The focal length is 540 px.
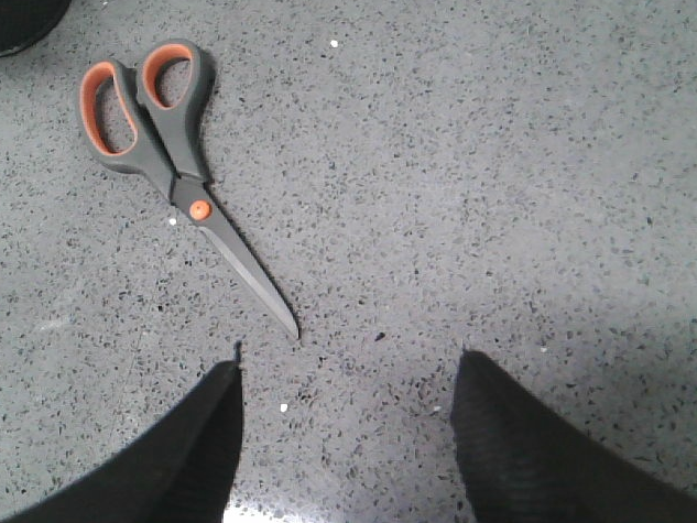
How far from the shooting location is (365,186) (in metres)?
0.255

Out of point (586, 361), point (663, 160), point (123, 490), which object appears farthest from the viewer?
point (663, 160)

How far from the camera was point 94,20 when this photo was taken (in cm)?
33.9

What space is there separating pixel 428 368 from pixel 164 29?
0.831ft

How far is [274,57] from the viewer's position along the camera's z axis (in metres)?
0.296

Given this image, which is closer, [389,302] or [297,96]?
[389,302]

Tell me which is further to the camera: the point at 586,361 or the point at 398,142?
the point at 398,142

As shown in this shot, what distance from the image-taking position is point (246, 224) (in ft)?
0.859

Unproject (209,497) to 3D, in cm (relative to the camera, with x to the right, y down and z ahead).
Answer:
(-2.2, 3.8, 8.9)

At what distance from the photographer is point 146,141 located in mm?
279

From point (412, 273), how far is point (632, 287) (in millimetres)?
86

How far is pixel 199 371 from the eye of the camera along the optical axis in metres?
0.240

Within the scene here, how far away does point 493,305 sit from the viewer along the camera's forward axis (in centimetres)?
22.2

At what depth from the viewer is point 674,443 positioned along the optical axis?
19.2 cm

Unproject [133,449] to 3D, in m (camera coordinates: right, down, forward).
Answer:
(-0.031, 0.028, 0.080)

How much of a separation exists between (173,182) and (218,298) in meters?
0.066

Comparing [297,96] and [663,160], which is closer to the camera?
[663,160]

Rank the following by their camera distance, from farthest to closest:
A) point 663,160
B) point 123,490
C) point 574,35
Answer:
1. point 574,35
2. point 663,160
3. point 123,490

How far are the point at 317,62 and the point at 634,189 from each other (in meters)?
0.168

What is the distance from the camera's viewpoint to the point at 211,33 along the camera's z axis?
0.313 metres

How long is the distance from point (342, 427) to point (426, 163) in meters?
0.124

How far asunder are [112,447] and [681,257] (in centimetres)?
24.7

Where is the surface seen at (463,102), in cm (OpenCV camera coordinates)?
(5.5, -7.7, 25.9)
